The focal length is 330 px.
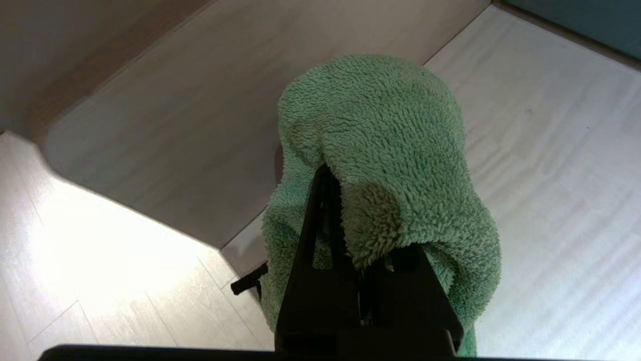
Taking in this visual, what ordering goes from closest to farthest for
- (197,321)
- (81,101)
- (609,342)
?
1. (81,101)
2. (609,342)
3. (197,321)

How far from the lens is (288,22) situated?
0.496 ft

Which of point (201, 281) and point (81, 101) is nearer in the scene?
point (81, 101)

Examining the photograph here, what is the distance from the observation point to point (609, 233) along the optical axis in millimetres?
197

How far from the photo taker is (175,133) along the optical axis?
0.478 feet

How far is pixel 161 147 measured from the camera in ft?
0.47

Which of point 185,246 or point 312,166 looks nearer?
point 312,166

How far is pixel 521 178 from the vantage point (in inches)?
8.67

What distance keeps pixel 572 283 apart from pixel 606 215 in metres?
0.05

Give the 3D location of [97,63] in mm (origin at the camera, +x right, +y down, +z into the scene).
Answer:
(-78, -42, 112)

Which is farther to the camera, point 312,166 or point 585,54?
point 585,54

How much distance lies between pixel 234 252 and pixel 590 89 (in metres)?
0.29

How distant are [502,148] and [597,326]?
120 millimetres

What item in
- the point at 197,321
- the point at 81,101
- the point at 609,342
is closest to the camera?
the point at 81,101

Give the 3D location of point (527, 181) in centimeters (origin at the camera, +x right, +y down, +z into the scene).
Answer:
(13.9, -0.2, 21.9)

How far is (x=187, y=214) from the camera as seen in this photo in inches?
7.34

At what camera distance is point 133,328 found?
0.24m

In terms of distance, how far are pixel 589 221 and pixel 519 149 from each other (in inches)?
2.44

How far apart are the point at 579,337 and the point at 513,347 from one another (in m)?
0.04

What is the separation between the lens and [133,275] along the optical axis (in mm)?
261

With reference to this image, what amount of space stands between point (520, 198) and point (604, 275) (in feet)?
0.20

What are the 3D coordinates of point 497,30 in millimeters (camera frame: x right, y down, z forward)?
(149, -130, 273)

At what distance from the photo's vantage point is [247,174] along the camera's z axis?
20.3cm
